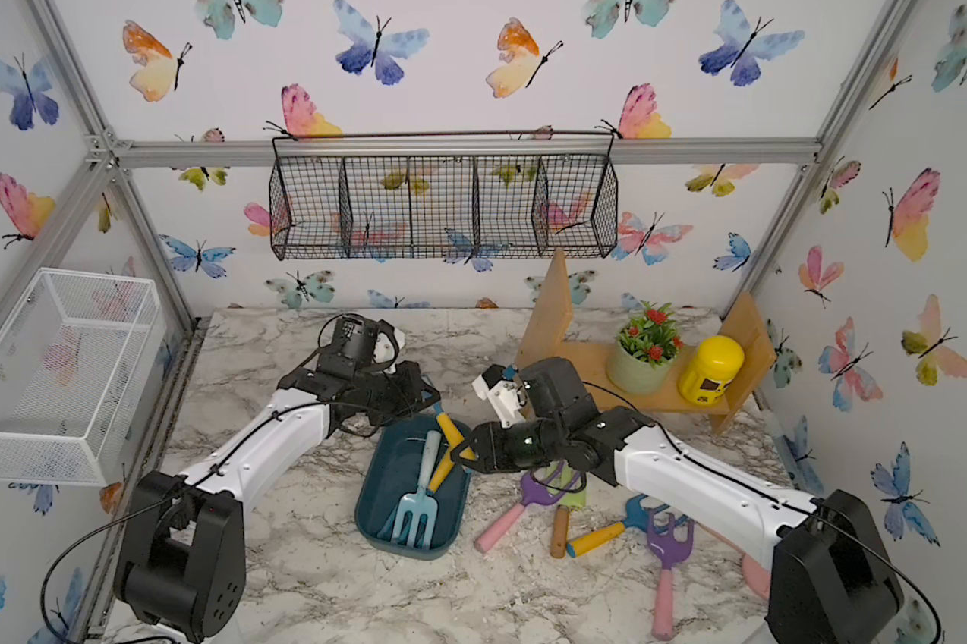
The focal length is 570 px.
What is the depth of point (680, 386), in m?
1.01
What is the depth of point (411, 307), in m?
1.27
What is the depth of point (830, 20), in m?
0.82
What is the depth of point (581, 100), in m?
0.92
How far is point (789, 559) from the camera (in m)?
0.44
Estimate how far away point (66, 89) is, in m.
0.85
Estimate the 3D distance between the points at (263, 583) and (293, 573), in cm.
4.6
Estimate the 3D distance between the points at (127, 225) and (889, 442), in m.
1.27
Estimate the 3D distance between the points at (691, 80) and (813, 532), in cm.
72.8
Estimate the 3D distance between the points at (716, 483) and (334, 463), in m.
0.66
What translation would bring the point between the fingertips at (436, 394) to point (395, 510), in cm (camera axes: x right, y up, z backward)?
-6.7, -19.2, -5.9
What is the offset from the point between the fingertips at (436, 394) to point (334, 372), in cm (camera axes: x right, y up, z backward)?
-12.9, 3.4, 17.2
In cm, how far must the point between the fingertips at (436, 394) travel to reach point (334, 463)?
25.7
